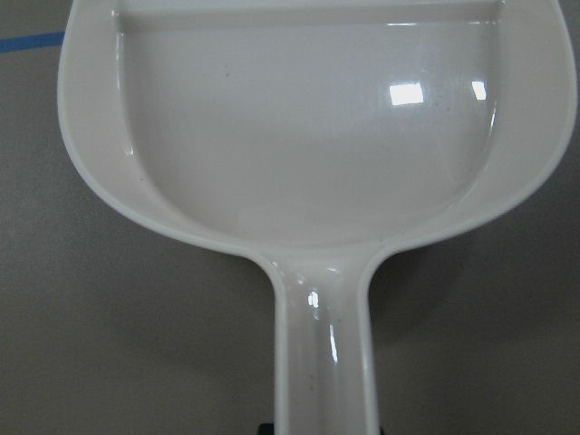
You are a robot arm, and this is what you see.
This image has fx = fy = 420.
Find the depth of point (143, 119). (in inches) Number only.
9.3
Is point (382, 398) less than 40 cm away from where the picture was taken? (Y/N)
Y
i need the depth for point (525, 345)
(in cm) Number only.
20.5
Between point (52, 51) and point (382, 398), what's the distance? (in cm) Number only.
27.6
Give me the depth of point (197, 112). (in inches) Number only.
9.4
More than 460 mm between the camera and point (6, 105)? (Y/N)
N
